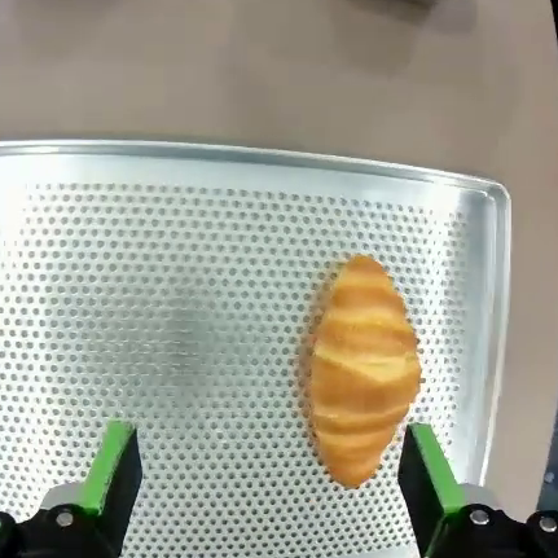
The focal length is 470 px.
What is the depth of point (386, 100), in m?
0.30
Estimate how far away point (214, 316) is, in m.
0.29
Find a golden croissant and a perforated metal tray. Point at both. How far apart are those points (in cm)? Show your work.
Golden croissant: at (364, 368), depth ≈ 25.4 cm
Perforated metal tray: at (48, 306), depth ≈ 26.6 cm
Gap in the image plane ≈ 19.0 cm
Depth gap = 26.6 − 25.4 = 1.2 cm
Straight-line distance = √(gap in the image plane² + depth gap²) = √(19.0² + 1.2²) = 19.0 cm
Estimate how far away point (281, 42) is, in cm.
28.4
